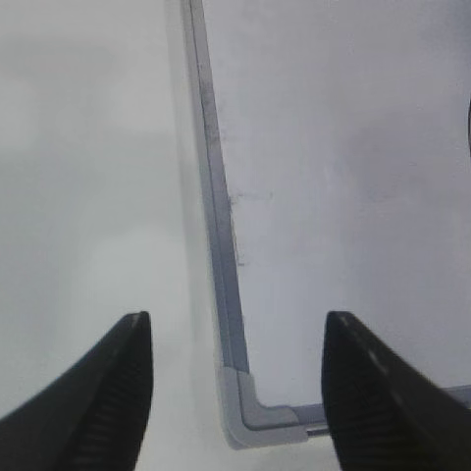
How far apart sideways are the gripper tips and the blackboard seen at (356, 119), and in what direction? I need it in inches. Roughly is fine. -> 4 right
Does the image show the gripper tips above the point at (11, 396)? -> yes
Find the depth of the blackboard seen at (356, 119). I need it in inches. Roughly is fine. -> 16
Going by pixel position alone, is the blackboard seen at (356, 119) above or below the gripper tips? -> above
